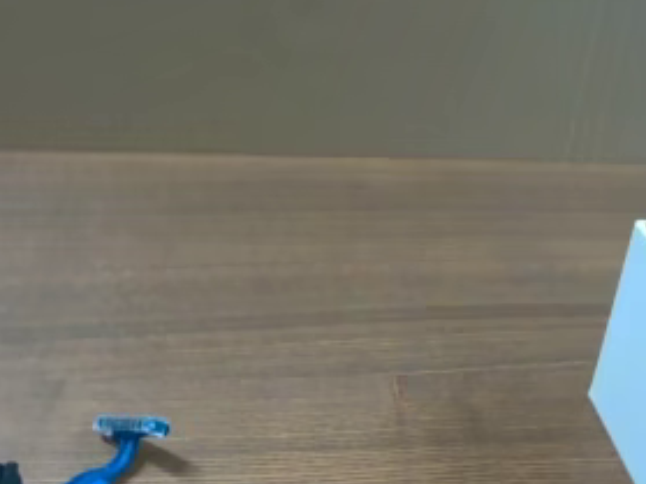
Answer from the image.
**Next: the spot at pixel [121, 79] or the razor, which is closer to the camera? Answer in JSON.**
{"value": "razor"}

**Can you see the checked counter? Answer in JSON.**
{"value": false}

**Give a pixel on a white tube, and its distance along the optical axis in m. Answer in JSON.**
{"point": null, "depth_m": null}

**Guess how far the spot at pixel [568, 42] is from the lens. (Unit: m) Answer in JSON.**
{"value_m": 0.60}

